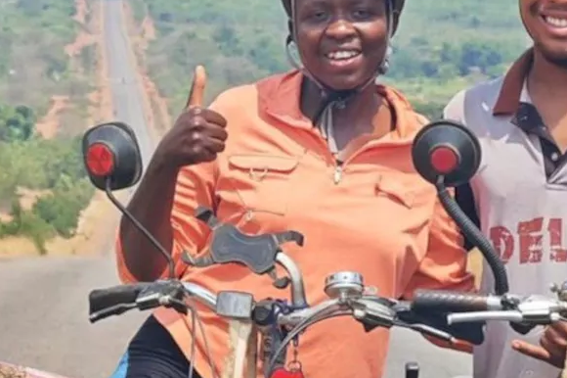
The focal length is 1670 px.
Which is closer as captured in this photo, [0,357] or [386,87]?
[386,87]

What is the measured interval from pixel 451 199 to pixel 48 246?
179 ft

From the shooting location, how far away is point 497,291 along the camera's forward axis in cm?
322

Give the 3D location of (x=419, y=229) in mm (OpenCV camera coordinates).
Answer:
(303, 90, 3701)

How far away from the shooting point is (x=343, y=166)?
3.71 m

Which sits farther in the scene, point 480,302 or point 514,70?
point 514,70

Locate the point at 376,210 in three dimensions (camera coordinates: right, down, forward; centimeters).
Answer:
(20, 5, 365)

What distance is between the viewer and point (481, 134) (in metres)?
3.58

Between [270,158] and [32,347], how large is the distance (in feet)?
36.3

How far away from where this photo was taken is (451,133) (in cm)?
306

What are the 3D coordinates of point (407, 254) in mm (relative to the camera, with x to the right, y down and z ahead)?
(272, 143, 3663)

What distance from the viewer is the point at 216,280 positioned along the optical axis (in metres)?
3.61

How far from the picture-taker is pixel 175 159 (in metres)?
3.44

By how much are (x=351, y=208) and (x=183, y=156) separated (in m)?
0.42

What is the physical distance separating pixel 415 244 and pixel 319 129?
349mm

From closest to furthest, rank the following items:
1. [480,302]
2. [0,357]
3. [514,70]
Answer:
[480,302]
[514,70]
[0,357]

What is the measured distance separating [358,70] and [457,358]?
1074 centimetres

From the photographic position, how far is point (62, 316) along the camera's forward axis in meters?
17.7

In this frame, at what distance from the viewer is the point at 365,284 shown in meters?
3.53

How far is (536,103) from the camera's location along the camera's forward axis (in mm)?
3613

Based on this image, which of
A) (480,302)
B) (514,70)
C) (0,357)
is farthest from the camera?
(0,357)

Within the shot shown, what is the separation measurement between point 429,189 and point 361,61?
1.07 feet
